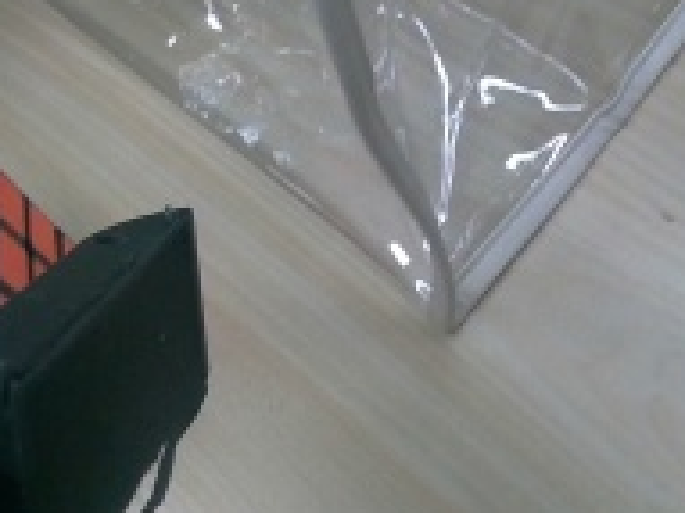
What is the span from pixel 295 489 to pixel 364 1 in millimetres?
178

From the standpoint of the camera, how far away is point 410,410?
0.736 feet

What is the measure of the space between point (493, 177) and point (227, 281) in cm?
9.1

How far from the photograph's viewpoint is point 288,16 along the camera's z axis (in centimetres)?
29.7

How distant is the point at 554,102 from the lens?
26.2cm

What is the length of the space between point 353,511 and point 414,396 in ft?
0.113

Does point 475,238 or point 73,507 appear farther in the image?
point 475,238

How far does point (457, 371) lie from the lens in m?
0.227

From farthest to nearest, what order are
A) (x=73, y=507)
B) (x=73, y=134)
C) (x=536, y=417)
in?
(x=73, y=134) > (x=536, y=417) > (x=73, y=507)

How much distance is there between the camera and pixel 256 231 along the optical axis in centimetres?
25.8

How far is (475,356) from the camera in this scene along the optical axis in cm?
22.8

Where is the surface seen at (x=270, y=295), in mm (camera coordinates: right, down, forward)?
(-21, 12, 247)

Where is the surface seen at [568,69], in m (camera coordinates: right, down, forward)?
(0.081, -0.067, 0.267)

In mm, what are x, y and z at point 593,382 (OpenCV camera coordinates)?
(72, 36, 219)

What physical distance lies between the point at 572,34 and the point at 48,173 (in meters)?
0.190

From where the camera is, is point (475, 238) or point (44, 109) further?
point (44, 109)

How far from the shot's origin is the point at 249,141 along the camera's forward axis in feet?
0.898

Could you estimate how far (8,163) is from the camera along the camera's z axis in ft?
0.932

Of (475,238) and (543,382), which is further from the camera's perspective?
(475,238)

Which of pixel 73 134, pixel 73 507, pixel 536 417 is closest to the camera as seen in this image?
pixel 73 507

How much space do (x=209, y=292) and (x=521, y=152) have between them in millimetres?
110

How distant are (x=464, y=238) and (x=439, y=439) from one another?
0.062 metres

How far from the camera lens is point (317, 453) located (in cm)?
22.4
